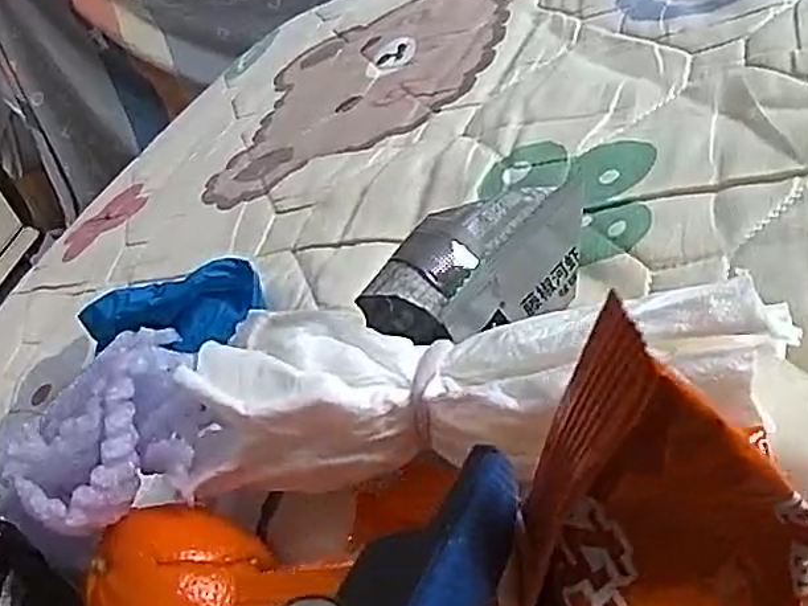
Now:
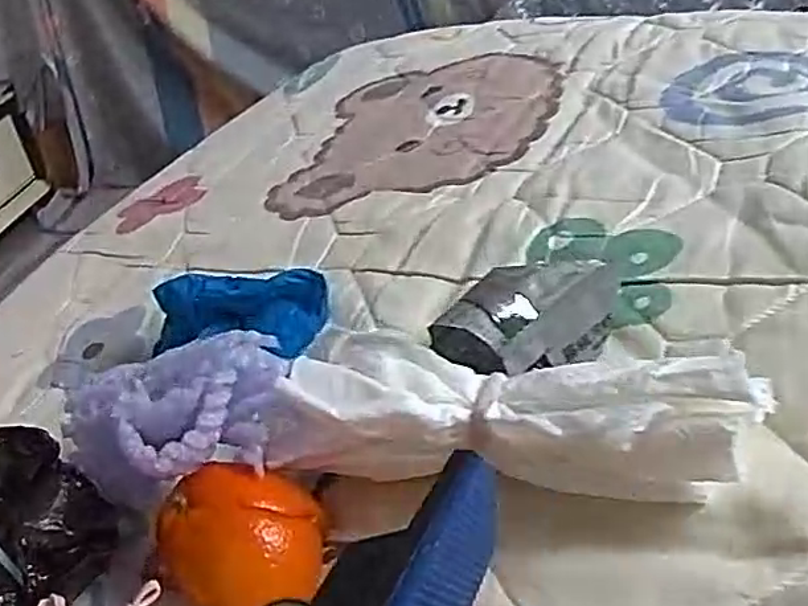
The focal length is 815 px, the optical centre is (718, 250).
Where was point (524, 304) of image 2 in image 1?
[461, 252]
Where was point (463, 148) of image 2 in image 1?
[406, 94]
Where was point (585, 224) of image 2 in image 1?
[542, 149]
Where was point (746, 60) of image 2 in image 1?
out of view
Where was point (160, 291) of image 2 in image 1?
[86, 315]
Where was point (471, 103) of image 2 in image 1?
[412, 47]
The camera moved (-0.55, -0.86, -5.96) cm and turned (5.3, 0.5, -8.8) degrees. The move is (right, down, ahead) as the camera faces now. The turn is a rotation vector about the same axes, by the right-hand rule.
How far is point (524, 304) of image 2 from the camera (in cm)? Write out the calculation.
Same point in image 1: (461, 252)
Lens distortion: too large to triangulate
Estimated depth ≈ 26.8 cm
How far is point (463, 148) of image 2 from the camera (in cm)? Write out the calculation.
Same point in image 1: (406, 94)
Lens distortion: too large to triangulate
Estimated depth ≈ 47.7 cm
